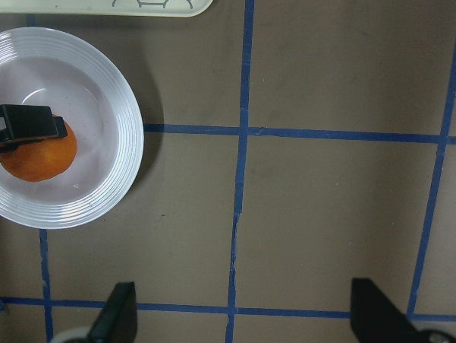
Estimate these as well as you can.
Does the part of the plate at 26,65 fall inside the left half of the frame?
a. yes b. no
Answer: a
If this photo were printed and then turned round through a half circle, which side would the plate at 26,65 be on, right or left?
a. left b. right
Answer: b
